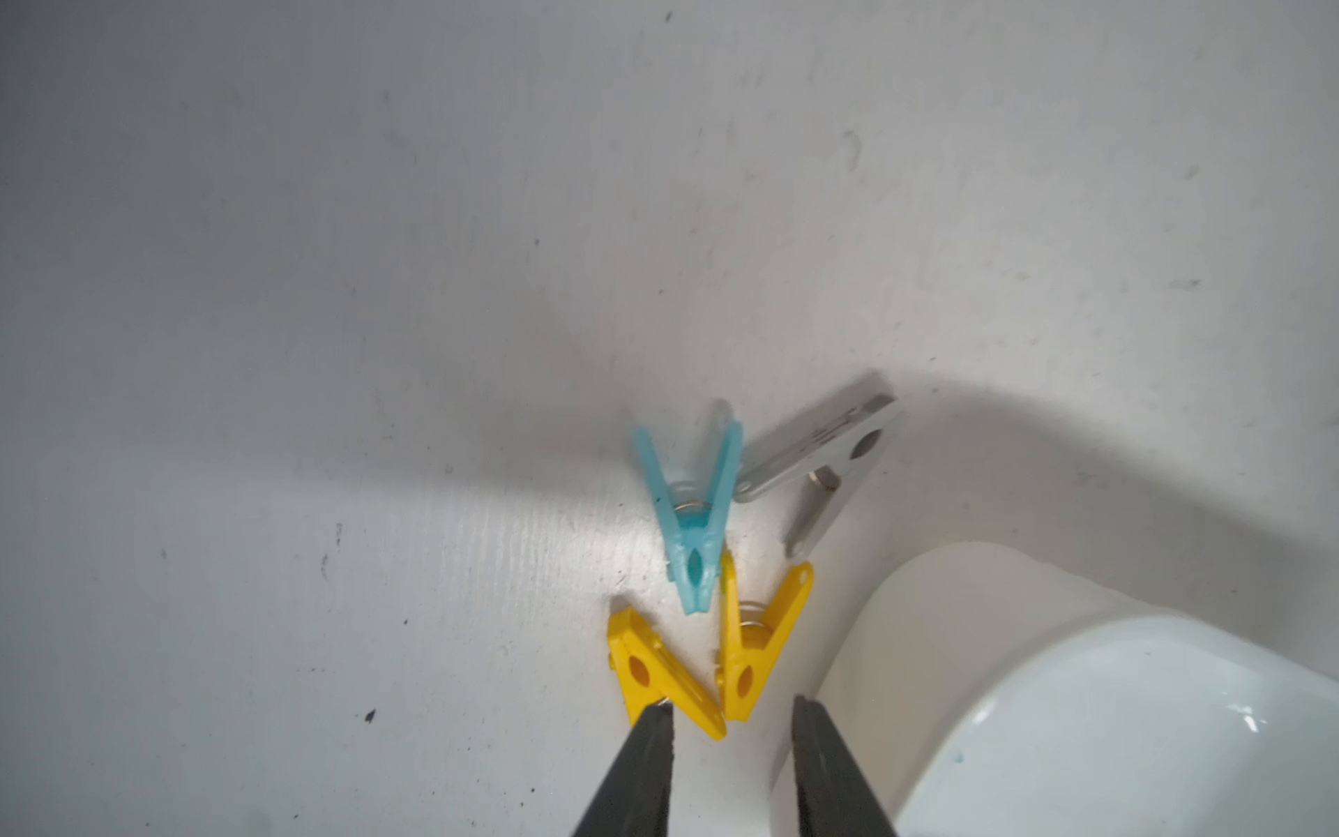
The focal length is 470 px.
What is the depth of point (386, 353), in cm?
12.4
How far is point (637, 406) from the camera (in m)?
0.138
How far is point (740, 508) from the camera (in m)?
0.150
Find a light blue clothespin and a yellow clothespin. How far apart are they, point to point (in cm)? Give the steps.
Light blue clothespin: pixel (690, 524), depth ≈ 14.2 cm
Yellow clothespin: pixel (653, 675), depth ≈ 15.3 cm
Difference across the image ≈ 5.0 cm
Depth difference = 15.3 − 14.2 = 1.1 cm
Distance = √(difference across the image² + depth difference²) = √(5.0² + 1.1²) = 5.1 cm
